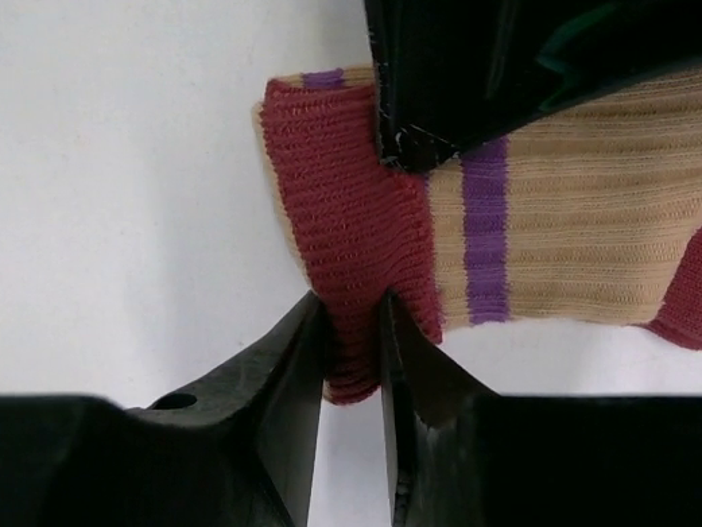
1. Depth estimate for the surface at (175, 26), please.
138 millimetres
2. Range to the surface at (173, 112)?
148 millimetres
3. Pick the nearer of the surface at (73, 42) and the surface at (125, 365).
the surface at (73, 42)
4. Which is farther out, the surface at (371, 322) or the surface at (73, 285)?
the surface at (73, 285)
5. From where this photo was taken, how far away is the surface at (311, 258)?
133 millimetres
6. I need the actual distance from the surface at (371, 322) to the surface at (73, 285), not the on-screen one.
99 millimetres
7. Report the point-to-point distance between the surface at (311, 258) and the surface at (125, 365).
91 millimetres
